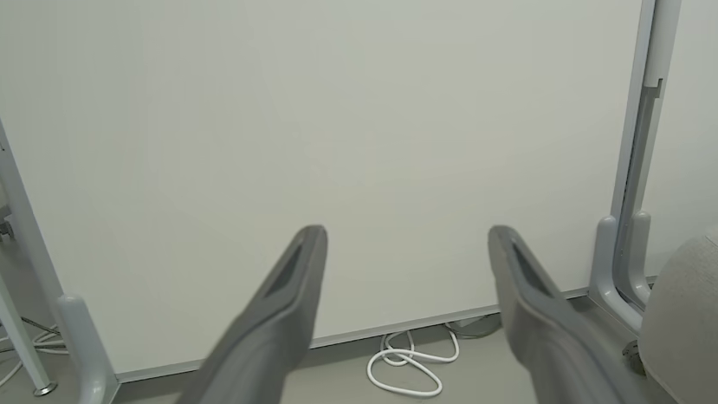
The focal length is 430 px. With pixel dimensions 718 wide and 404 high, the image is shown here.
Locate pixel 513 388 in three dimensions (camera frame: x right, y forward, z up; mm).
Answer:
(279, 729, -341)

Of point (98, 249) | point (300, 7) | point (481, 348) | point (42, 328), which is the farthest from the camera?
point (42, 328)

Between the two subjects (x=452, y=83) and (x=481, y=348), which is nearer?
(x=452, y=83)

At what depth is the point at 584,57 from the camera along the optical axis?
26.16 inches

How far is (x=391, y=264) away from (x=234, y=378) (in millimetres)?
709

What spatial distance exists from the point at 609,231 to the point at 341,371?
0.604m

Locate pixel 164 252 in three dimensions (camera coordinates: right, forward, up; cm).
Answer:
(-30.4, 71.1, -8.1)

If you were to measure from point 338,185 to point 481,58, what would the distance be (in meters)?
0.306

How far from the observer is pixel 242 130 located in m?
0.655

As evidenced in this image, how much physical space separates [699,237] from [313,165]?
0.576m

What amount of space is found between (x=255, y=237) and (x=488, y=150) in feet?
1.367

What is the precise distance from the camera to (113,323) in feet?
2.454

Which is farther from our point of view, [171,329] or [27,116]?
[171,329]

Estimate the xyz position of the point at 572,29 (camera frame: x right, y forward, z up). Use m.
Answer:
(0.345, 0.645, 0.281)

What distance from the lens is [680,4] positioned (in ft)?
2.109

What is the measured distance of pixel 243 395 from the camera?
6.9 cm

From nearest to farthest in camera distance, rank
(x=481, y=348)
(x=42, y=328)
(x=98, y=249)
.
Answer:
(x=98, y=249), (x=481, y=348), (x=42, y=328)

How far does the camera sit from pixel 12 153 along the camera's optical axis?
635 millimetres

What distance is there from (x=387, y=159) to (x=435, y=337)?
42.0 cm

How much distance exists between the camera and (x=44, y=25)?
582 mm

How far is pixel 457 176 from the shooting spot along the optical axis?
0.719 meters

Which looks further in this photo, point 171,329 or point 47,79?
point 171,329

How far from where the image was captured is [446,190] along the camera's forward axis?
72.6cm
